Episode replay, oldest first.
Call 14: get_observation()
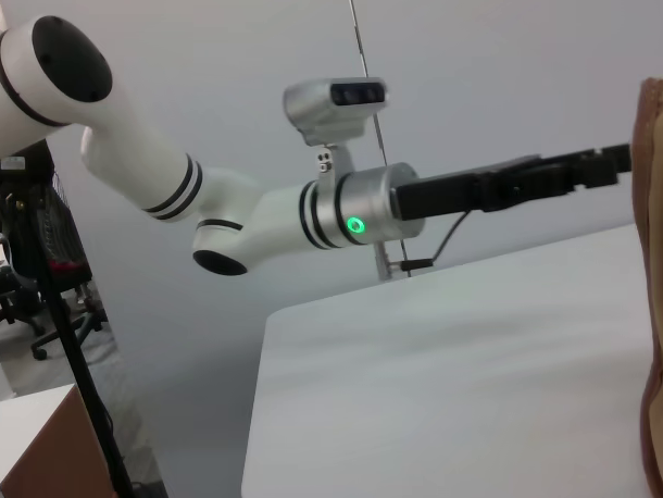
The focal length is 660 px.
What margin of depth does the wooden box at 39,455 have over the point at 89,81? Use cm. about 63.8 cm
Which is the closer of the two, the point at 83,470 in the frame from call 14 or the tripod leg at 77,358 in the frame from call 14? the point at 83,470 in the frame from call 14
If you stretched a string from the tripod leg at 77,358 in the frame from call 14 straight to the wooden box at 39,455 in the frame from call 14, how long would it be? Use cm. about 42.7 cm
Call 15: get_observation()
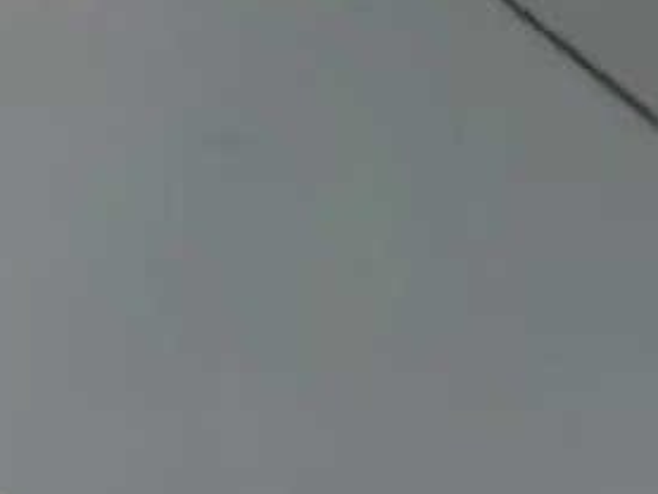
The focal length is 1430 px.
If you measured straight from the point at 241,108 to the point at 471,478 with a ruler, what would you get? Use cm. about 24.6 cm
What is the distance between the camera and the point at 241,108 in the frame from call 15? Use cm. about 75.7 cm
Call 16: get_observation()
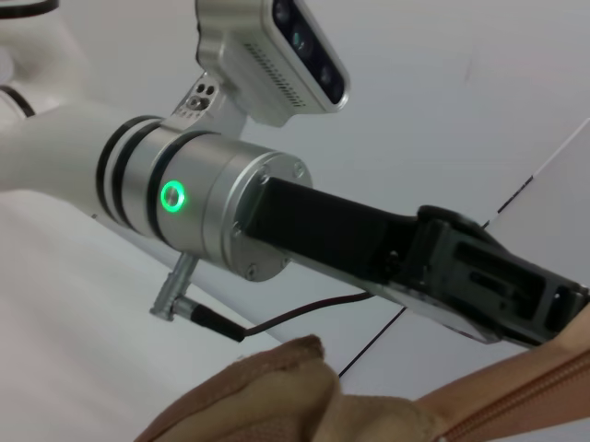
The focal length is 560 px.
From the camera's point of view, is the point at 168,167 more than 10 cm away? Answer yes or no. yes
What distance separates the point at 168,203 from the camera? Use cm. about 19.9 cm
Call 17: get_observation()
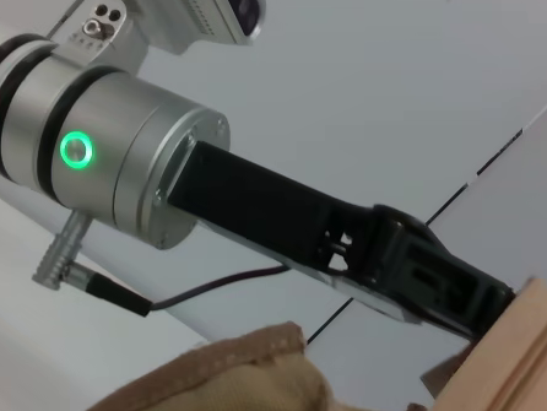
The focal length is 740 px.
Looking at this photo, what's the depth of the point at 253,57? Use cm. about 67.1 cm
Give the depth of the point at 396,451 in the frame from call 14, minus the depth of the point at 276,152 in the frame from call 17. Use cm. -18.9 cm
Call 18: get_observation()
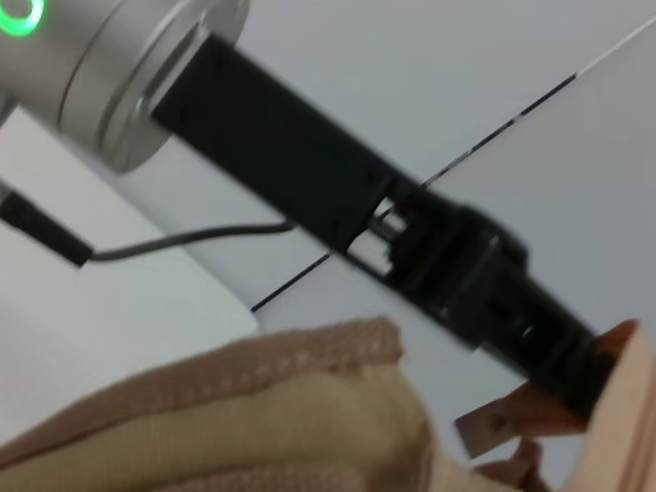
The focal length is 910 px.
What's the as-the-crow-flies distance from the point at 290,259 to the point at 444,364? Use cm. about 15.6 cm
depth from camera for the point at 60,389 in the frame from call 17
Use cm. about 57.5 cm
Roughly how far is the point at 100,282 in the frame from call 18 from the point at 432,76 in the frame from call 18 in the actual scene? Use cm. about 27.2 cm
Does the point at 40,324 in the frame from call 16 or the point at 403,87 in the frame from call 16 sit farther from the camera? the point at 403,87 in the frame from call 16
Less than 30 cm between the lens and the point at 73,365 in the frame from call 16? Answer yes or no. no
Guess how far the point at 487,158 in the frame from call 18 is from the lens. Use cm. about 66.9 cm
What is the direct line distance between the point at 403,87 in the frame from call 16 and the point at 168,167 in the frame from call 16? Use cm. about 48.8 cm
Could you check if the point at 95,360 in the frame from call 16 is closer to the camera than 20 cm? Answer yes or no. no
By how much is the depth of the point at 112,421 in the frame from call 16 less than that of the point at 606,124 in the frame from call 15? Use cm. 30.7 cm
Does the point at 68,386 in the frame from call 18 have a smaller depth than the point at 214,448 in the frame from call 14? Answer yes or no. yes
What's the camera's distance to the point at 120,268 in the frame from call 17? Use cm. about 75.4 cm
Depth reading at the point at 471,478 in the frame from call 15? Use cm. about 81.0 cm
